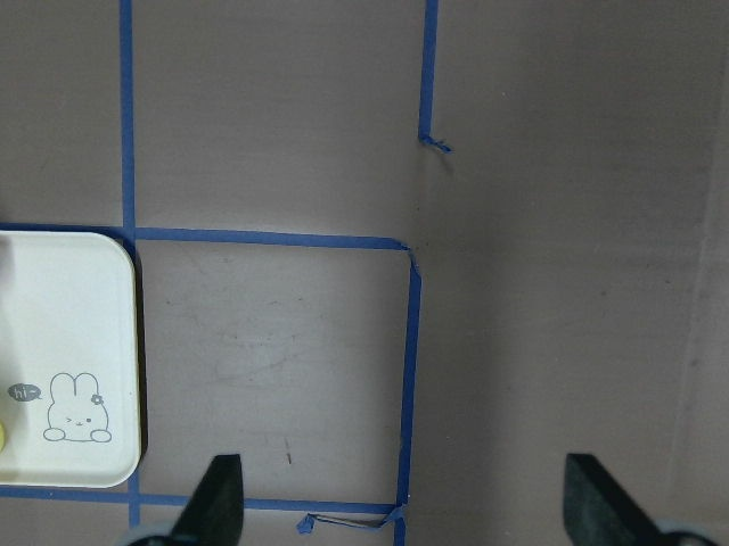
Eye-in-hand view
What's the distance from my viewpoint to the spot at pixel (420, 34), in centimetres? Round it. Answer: 42 cm.
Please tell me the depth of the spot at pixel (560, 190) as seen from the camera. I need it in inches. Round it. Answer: 17 in.
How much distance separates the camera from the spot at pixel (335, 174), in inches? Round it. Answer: 17 in.
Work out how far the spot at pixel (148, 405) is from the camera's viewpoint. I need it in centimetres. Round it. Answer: 46 cm.
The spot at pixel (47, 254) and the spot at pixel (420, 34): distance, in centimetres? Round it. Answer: 35 cm.
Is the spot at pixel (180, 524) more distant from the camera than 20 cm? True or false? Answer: False.
